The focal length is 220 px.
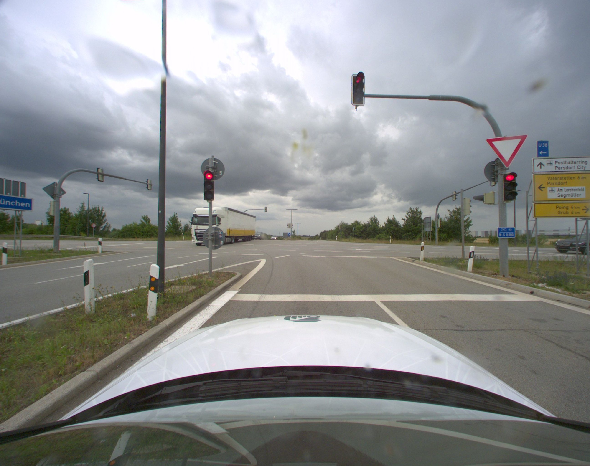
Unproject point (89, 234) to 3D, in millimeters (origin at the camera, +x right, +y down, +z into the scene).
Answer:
(-36960, 492, 38971)

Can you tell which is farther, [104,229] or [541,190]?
[104,229]

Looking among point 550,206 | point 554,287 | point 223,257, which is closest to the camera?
point 554,287

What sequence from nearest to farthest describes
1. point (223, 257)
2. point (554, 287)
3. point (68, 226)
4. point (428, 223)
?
point (554, 287), point (223, 257), point (428, 223), point (68, 226)

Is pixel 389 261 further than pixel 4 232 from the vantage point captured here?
No

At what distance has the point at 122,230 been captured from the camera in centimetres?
3793

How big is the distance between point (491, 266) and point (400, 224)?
113 feet

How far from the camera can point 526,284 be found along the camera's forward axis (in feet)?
19.0

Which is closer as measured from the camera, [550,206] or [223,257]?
[550,206]

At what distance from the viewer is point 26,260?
11.1 m

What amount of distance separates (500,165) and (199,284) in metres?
10.3

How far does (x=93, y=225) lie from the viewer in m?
33.3

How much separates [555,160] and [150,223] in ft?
167

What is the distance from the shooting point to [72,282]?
6.83 meters

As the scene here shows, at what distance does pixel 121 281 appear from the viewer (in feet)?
22.8

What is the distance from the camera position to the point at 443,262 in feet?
33.6

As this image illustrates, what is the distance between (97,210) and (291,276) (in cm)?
4749

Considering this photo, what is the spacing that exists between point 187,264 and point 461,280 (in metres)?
10.9

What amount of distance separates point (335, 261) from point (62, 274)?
36.3 ft

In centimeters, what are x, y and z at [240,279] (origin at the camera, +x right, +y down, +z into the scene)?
(-189, 152, 712)

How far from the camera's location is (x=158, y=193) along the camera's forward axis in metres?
4.86

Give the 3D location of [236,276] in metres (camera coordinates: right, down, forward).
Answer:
(-2.02, 1.42, 7.10)

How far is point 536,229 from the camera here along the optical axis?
6937 millimetres
